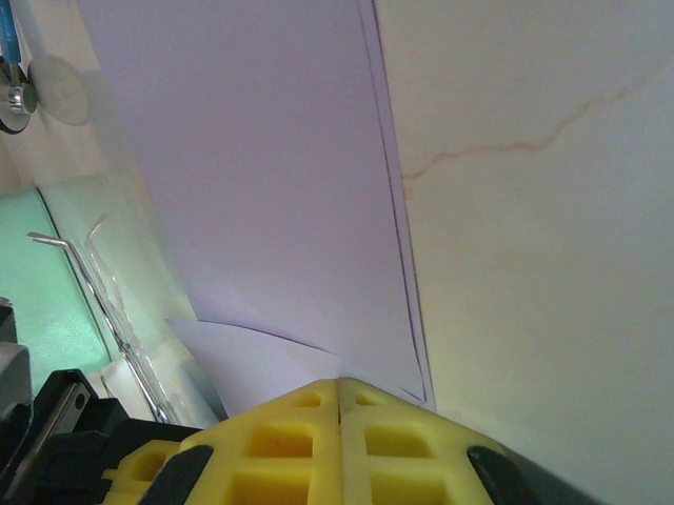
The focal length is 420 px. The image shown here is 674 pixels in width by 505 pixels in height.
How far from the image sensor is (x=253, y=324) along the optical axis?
0.12 metres

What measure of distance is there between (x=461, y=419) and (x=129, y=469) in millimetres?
123

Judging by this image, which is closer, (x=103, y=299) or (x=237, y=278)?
(x=237, y=278)

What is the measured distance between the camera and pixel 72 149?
0.26 metres

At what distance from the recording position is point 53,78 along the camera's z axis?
0.747 ft

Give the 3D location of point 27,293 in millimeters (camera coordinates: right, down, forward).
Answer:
(-317, 42, 423)

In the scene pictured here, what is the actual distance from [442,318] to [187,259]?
0.10 metres

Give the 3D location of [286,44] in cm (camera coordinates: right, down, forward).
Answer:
(-0.8, -3.5, 6.9)

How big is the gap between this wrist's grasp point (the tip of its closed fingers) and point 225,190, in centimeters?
5.7

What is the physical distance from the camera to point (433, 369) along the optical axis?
0.07 metres

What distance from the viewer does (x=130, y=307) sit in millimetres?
280

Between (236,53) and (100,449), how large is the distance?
138 millimetres

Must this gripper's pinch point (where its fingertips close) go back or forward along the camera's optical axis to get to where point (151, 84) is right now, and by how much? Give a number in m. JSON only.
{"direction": "forward", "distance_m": 0.020}

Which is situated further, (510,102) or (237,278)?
(237,278)

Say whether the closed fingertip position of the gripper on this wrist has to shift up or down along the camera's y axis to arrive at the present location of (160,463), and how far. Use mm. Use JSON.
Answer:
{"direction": "down", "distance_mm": 42}

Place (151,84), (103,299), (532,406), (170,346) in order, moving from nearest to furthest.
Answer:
(532,406)
(151,84)
(170,346)
(103,299)

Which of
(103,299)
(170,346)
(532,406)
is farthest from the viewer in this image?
(103,299)

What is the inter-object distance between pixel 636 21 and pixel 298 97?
49mm

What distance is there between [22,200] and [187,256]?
0.41m

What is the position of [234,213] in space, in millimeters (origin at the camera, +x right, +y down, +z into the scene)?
(-25, -10, 104)

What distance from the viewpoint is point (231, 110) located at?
0.09 m

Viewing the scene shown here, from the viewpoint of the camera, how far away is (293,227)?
0.09 m

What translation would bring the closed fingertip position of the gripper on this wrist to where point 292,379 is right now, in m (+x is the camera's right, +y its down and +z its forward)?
(-0.013, 0.001, 0.018)

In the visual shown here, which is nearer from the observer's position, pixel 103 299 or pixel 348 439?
pixel 348 439

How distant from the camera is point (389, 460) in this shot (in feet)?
0.20

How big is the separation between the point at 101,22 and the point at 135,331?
22.3cm

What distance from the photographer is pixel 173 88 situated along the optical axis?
0.344 feet
